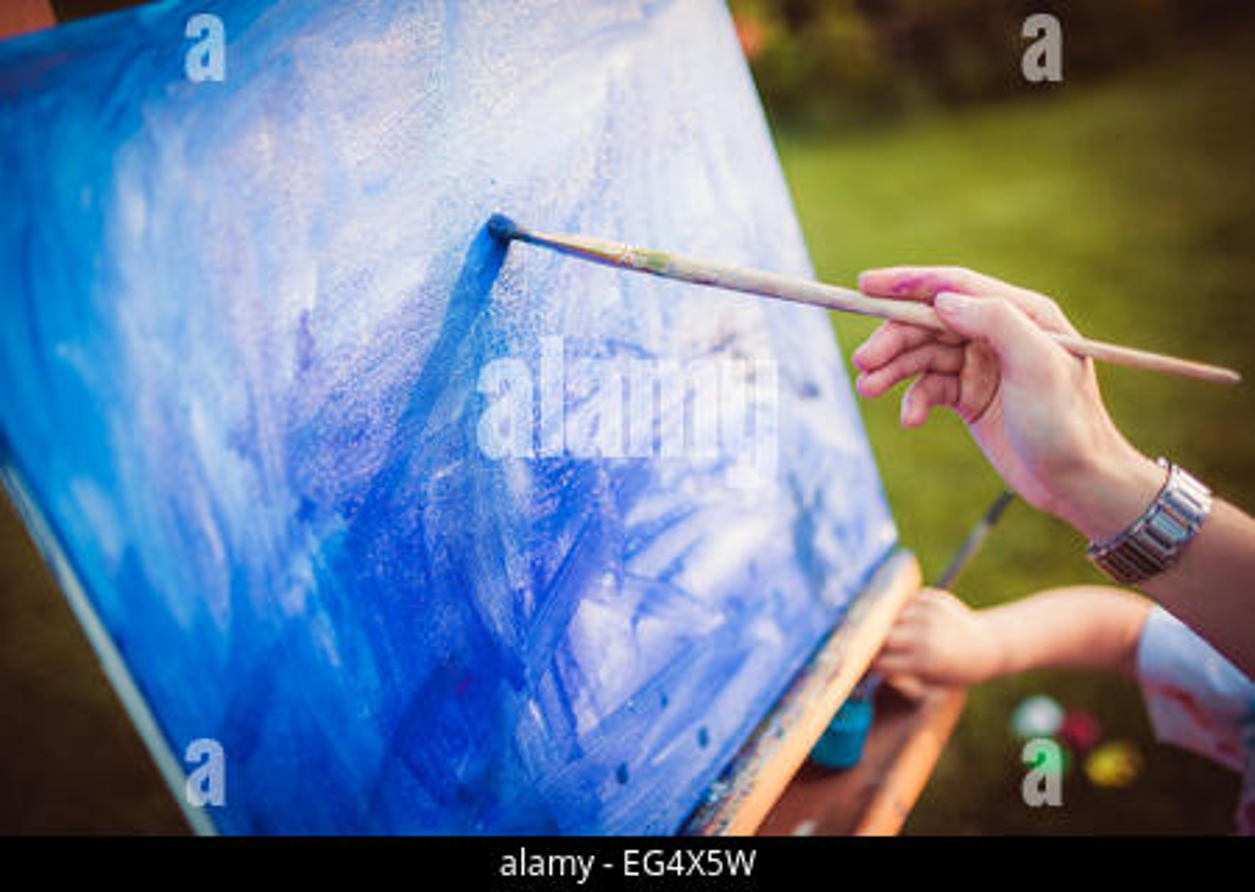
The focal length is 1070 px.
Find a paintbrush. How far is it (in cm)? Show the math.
Position in the image: (824, 294)
Opposite edges: (489, 227), (1236, 377)
Size in the image = √((1236 - 489)² + (377 - 227)²) = 762 px
Real size ≈ 27.9 cm
Depth = focal length × real size / size in the image = 1070 × 27.9 / 762 = 39.2 cm
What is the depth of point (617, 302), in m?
0.45
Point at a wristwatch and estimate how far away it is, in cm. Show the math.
Position in the image: (1155, 531)
Opposite edges: (1111, 575), (1200, 483)
Size in the image = √((1200 - 1111)² + (575 - 483)²) = 128 px
Real size ≈ 5.2 cm
Depth = focal length × real size / size in the image = 1070 × 5.2 / 128 = 43.5 cm
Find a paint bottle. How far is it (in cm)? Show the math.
Position in the image: (849, 728)
Opposite edges: (826, 767), (877, 675)
Size in the image = √((877 - 826)² + (767 - 675)²) = 105 px
Real size ≈ 5.3 cm
Depth = focal length × real size / size in the image = 1070 × 5.3 / 105 = 54.0 cm
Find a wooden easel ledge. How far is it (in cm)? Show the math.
Position in the image: (804, 709)
Opposite edges: (712, 834), (913, 556)
Size in the image = √((913 - 712)² + (834 - 556)²) = 343 px
Real size ≈ 15.9 cm
Depth = focal length × real size / size in the image = 1070 × 15.9 / 343 = 49.6 cm
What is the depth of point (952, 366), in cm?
48.7
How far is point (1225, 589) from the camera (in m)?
0.44
